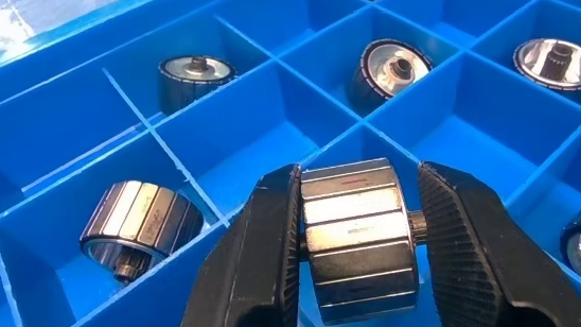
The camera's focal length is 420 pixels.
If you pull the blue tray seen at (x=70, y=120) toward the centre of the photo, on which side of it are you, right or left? right
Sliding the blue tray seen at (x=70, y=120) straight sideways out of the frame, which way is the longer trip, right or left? right
